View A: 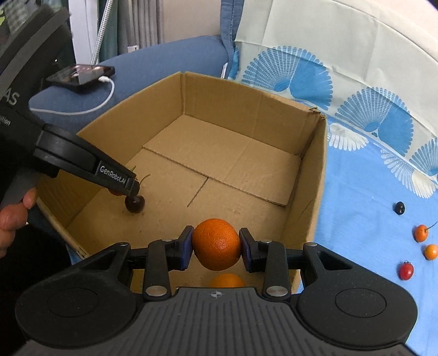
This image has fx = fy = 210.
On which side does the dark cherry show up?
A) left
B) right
A)
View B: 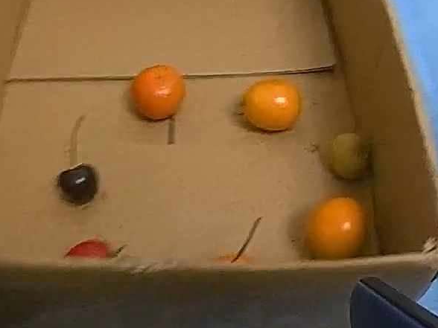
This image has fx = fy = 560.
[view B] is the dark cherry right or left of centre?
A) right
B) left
B)
